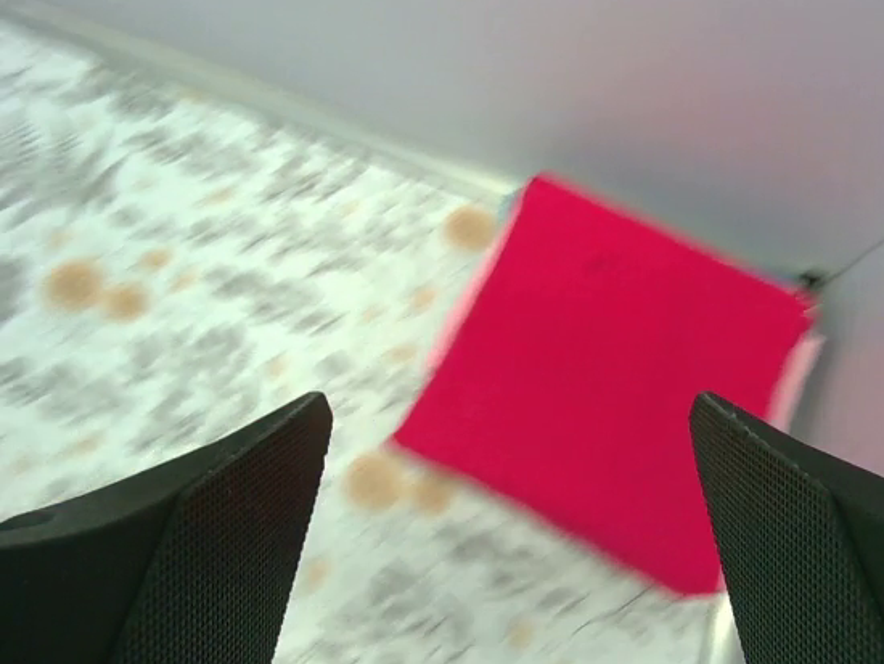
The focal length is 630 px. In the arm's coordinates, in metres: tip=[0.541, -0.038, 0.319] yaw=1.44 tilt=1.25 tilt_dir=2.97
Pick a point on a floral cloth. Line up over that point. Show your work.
Floral cloth: pixel (209, 261)
Going straight down, the gripper lands at: (467, 512)
Offset right in the image ~ -0.198 m
Offset up in the image ~ 0.177 m
Image right, in the arm's axes = (cos(yaw), sin(yaw)) = (cos(1.44), sin(1.44)) = (0.130, 0.991)
Image up, in the arm's axes = (-sin(yaw), cos(yaw)) = (-0.991, 0.130)
Move = offset right * image right + offset up * image up = -0.198 * (0.130, 0.991) + 0.177 * (-0.991, 0.130) = (-0.201, -0.173) m
Target = tip + move = (0.541, -0.038) + (-0.201, -0.173) = (0.340, -0.211) m
Length of the move = sqrt((-0.201)**2 + (-0.173)**2) = 0.265 m
Lined up to begin with (within 0.02 m)? 0.265 >= 0.02, so no
